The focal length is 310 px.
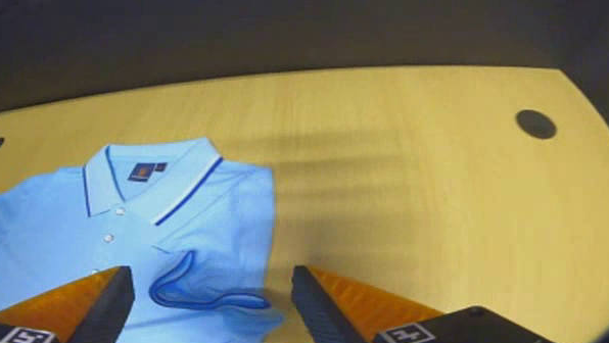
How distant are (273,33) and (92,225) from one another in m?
0.327

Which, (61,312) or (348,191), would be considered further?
(348,191)

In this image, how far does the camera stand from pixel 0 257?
0.206m

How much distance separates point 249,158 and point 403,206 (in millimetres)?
168

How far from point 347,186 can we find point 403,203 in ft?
0.195

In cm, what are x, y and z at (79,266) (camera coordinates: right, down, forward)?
(-20.3, 10.8, 22.0)

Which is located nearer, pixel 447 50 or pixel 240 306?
pixel 240 306

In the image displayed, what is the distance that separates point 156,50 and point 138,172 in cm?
19.0

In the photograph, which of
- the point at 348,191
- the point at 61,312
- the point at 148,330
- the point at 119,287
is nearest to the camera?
the point at 61,312

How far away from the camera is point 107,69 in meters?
0.362

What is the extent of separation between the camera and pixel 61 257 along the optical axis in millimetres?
223

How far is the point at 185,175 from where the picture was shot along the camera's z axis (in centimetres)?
29.8

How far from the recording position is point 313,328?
119 millimetres

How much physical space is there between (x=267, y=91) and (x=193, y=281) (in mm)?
286

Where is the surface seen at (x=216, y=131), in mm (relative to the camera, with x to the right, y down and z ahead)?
(-103, -54, 352)

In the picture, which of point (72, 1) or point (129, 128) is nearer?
point (72, 1)

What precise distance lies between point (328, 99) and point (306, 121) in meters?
0.055

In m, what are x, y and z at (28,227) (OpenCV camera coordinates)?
(-0.305, 0.080, 0.240)

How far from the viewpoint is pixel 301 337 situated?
20.4 cm

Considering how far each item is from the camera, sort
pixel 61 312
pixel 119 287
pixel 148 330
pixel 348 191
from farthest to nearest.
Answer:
1. pixel 348 191
2. pixel 148 330
3. pixel 119 287
4. pixel 61 312

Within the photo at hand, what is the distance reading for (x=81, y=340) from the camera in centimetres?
6.3

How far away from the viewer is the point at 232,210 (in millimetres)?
274

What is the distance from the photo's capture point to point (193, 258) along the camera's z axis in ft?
0.788
